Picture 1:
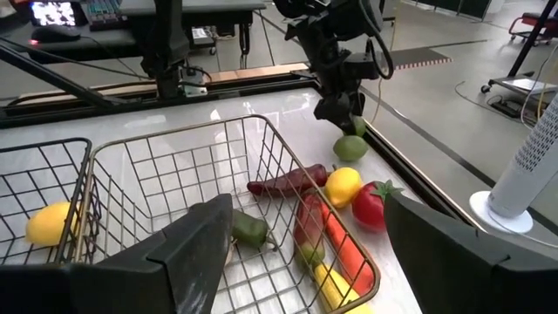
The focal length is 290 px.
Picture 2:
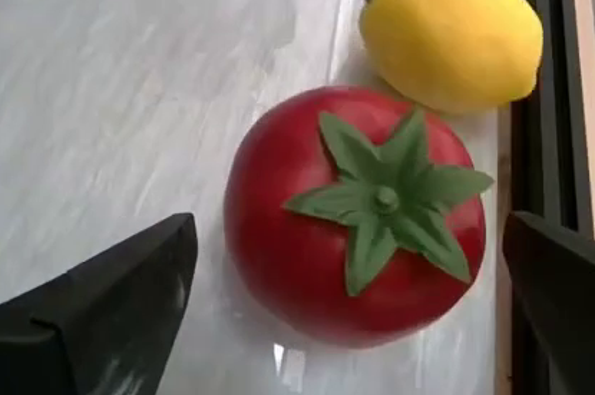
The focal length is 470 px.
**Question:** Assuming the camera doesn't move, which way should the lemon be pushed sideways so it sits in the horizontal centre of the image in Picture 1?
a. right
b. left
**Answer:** a. right

